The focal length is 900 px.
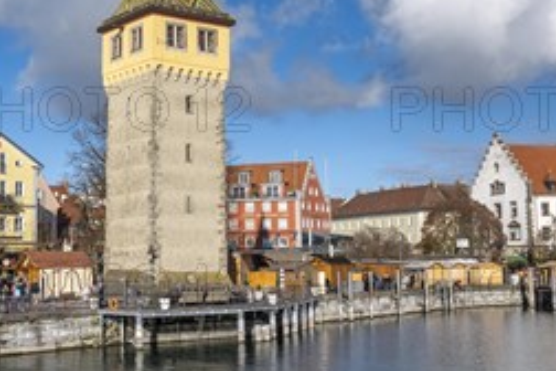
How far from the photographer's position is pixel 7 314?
127 feet

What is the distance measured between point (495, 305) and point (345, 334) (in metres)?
28.9

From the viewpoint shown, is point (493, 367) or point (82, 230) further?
point (82, 230)

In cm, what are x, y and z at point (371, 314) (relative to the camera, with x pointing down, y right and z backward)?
(909, 646, -6505)

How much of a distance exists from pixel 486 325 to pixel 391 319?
25.3 ft

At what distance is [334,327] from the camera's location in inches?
2284

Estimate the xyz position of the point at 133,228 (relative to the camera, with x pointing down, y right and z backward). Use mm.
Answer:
(2360, -7917, -48784)

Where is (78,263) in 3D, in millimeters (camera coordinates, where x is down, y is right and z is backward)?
(4191, -10651, -47273)

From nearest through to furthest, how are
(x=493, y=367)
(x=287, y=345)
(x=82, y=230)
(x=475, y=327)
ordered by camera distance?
(x=493, y=367) → (x=287, y=345) → (x=475, y=327) → (x=82, y=230)

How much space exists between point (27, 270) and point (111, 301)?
6.39 metres

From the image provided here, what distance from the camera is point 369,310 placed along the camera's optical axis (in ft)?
213

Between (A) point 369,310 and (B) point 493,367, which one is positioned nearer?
(B) point 493,367

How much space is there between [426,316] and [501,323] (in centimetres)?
726

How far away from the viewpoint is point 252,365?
3899 cm

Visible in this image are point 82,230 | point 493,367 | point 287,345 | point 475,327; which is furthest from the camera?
point 82,230

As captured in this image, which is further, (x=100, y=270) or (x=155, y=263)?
(x=100, y=270)

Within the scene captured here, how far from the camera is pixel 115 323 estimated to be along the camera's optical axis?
43472mm

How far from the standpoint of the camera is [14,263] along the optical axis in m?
48.3

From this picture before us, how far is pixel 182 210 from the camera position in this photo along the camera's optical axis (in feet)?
161

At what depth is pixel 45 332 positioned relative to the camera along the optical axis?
132ft

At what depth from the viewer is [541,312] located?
239ft

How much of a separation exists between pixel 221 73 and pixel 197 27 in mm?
2994

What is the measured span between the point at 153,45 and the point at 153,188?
796cm
